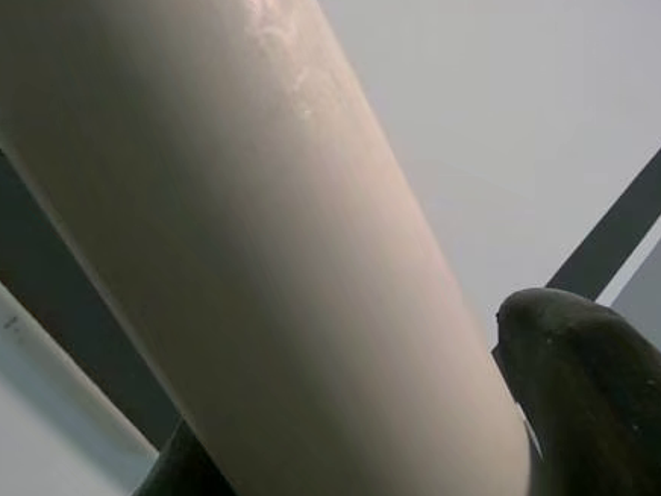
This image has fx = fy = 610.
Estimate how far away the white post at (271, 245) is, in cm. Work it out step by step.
Actual span ≈ 3.1 cm
Edge pixels: (133, 337), (397, 164)
Span in pixels = √((397 − 133)² + (337 − 164)²) = 316 px
Depth = focal length × actual span ÷ span in pixels = 610 × 3.1 ÷ 316 = 6.0 cm
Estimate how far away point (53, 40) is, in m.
0.058
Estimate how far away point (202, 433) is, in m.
0.060
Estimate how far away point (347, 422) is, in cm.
5.7
